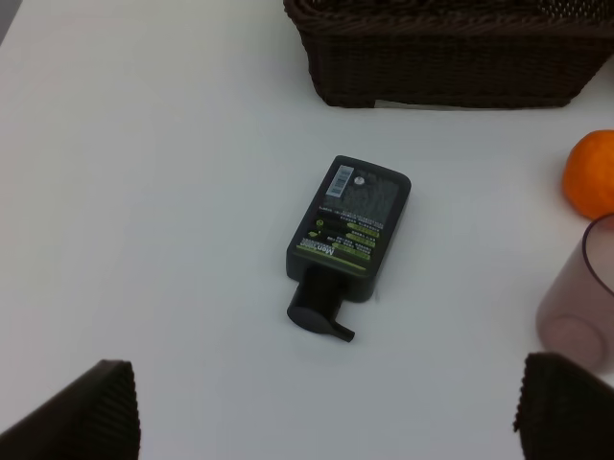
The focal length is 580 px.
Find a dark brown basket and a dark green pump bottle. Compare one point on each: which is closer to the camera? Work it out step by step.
Dark brown basket: pixel (451, 67), depth ≈ 49.1 cm
Dark green pump bottle: pixel (349, 231), depth ≈ 41.6 cm
Comparison: 41.6 < 49.1
Closer to the camera: dark green pump bottle
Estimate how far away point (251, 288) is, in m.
0.426
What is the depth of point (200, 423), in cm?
37.2
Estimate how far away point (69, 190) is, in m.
0.473
